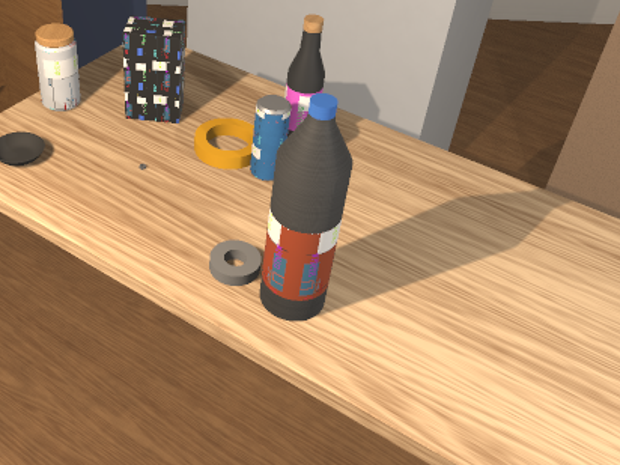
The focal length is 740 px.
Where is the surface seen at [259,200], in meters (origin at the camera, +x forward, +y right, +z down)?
(1.145, -0.078, -0.049)

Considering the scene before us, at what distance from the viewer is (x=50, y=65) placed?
118.5 cm

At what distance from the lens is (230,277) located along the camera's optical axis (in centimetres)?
99.7

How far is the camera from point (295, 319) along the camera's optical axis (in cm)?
97.5

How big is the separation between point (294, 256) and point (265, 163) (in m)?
0.293

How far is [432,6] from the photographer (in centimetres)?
200.9

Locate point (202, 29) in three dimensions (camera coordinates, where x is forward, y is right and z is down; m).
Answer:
(2.442, -0.361, -0.685)

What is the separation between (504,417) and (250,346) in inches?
12.16

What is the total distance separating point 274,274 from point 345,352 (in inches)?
5.18

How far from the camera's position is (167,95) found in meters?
1.230

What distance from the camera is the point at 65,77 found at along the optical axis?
3.964ft

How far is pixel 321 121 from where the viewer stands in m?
0.801

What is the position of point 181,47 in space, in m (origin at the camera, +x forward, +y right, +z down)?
(1.187, -0.210, -0.303)

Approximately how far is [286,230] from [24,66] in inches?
55.71

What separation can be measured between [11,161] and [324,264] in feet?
1.816

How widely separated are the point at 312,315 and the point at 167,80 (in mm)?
489

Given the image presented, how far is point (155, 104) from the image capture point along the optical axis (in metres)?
1.242

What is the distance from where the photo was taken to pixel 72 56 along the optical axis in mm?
1198
